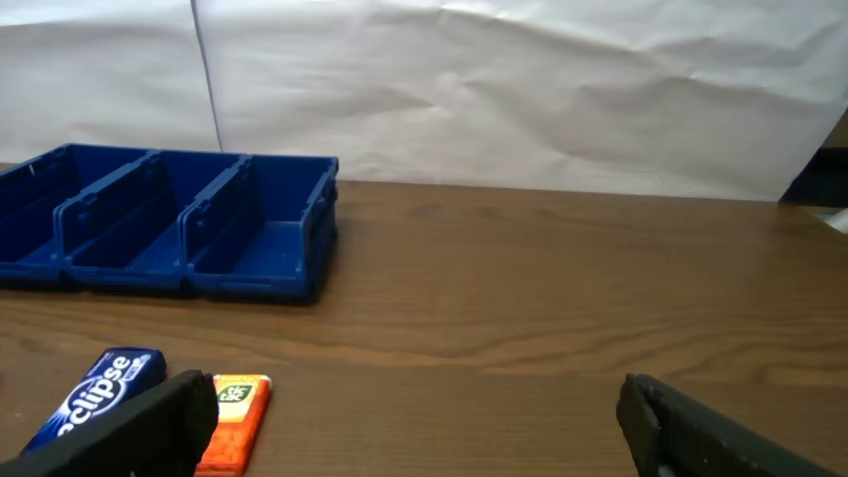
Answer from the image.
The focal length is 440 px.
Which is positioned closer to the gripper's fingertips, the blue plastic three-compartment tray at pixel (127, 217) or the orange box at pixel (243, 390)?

the orange box

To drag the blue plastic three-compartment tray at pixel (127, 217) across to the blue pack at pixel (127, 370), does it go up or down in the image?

down

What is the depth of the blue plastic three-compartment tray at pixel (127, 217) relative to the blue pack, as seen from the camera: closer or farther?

farther

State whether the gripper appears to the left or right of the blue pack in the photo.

right

